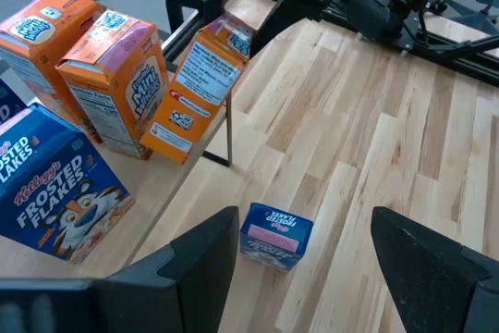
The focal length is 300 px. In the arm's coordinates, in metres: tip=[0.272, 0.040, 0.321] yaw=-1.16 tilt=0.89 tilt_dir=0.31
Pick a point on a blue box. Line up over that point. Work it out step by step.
Blue box: at (59, 199)
Where the gripper would land: (262, 312)
Gap right in the picture ~ -0.152 m
Gap up in the picture ~ 0.048 m
Picture right, in the arm's axes = (cos(yaw), sin(yaw)) = (cos(-1.16), sin(-1.16)) = (0.399, -0.917)
Picture up, in the arm's axes = (-sin(yaw), cos(yaw)) = (0.917, 0.399)
Move = gap right * picture right + gap up * picture up = -0.152 * (0.399, -0.917) + 0.048 * (0.917, 0.399) = (-0.017, 0.159) m
New position = tip + move = (0.272, 0.040) + (-0.017, 0.159) = (0.255, 0.199) m
Length of the move = sqrt((-0.017)**2 + 0.159**2) = 0.160 m
Lined up before moving (within 0.02 m)? 0.160 >= 0.02, so no
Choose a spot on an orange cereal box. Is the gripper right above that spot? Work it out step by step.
Orange cereal box: at (32, 38)
Where the gripper would land: (262, 312)
Gap right in the picture ~ -0.184 m
Gap up in the picture ~ 0.151 m
Picture right, in the arm's axes = (cos(yaw), sin(yaw)) = (cos(-1.16), sin(-1.16)) = (0.399, -0.917)
Picture up, in the arm's axes = (-sin(yaw), cos(yaw)) = (0.917, 0.399)
Move = gap right * picture right + gap up * picture up = -0.184 * (0.399, -0.917) + 0.151 * (0.917, 0.399) = (0.065, 0.229) m
New position = tip + move = (0.272, 0.040) + (0.065, 0.229) = (0.337, 0.269) m
Length of the move = sqrt(0.065**2 + 0.229**2) = 0.238 m
Lined up (within 0.02 m)? 0.238 >= 0.02, so no
